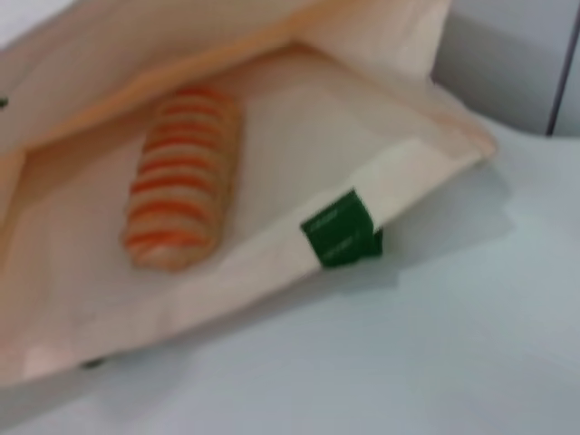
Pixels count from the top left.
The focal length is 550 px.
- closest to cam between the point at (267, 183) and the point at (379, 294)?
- The point at (379, 294)
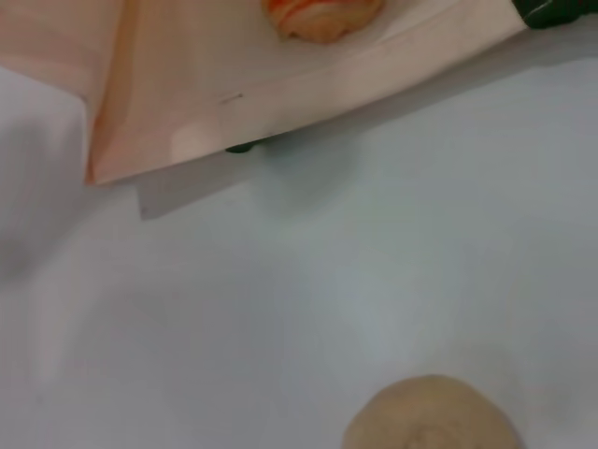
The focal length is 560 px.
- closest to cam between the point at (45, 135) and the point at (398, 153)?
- The point at (398, 153)
